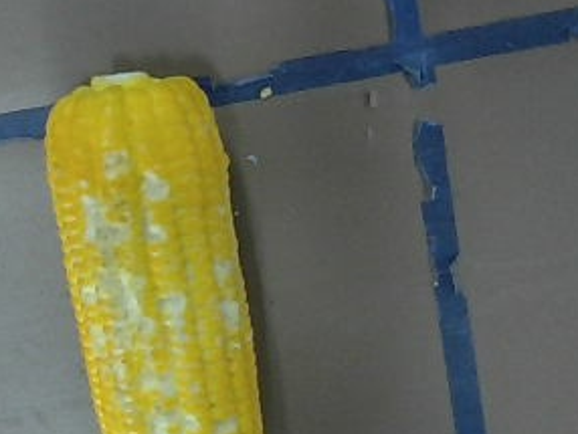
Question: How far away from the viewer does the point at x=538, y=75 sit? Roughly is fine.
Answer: Estimated at 31 cm.

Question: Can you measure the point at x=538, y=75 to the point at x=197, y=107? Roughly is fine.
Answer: It comes to 12 cm.

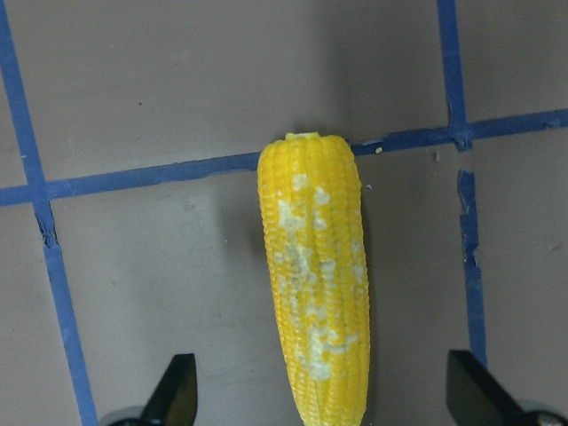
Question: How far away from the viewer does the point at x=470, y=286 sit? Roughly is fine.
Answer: Estimated at 24 cm.

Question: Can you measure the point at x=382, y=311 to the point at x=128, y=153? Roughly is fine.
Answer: It comes to 17 cm.

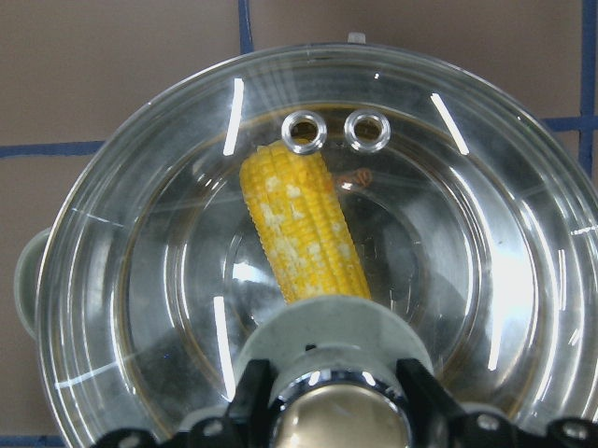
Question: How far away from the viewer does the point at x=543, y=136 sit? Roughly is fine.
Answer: Estimated at 19 cm.

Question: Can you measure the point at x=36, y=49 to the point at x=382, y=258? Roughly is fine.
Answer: It comes to 30 cm.

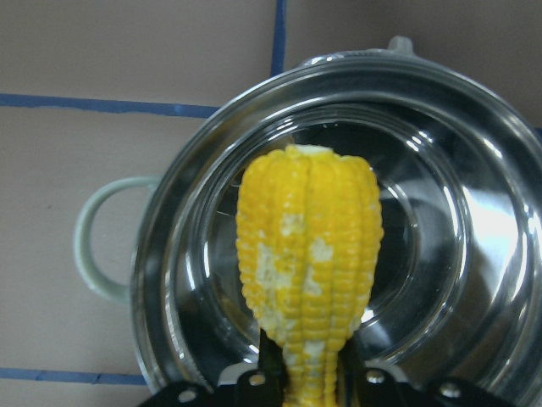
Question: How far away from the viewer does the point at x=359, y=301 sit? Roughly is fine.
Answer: Estimated at 13 cm.

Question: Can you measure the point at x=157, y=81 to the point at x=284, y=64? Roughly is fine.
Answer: It comes to 11 cm.

